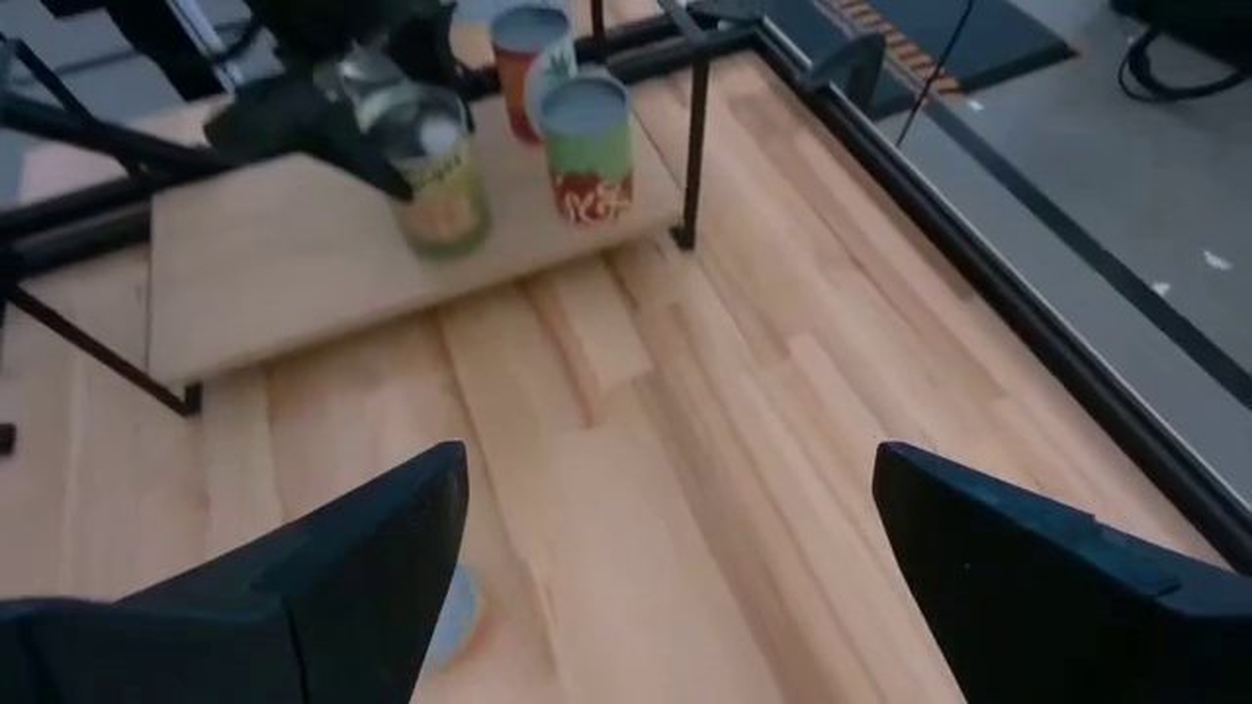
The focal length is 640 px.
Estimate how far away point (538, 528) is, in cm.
40.4
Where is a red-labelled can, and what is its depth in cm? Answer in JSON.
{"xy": [533, 42], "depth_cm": 46.6}
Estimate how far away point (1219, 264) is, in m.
1.469
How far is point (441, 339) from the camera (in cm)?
48.6
